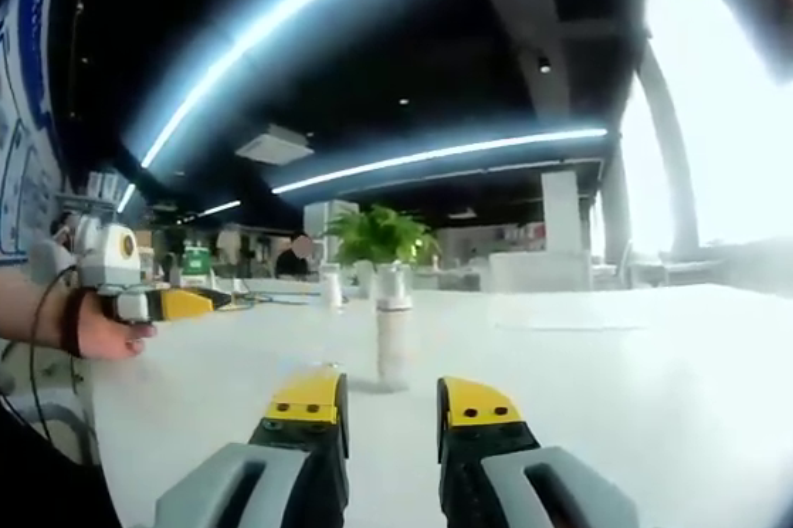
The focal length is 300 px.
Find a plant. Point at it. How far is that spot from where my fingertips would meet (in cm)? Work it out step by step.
Where the fingertips would meet: pixel (427, 359), depth ~ 12.8 cm
Plant: pixel (379, 233), depth ~ 95.4 cm
Ahead = object depth - fingertip depth = 95.4 - 12.8 = 82.6 cm
Right of the fingertips ~ -8.5 cm
Down from the fingertips ~ -6.5 cm
Straight-line distance = sqrt(ahead**2 + right**2 + down**2) = sqrt(82.6**2 + (-8.5)**2 + (-6.5)**2) = 83.3 cm
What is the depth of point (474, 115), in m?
3.402
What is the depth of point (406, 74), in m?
2.744
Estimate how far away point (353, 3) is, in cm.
184.1
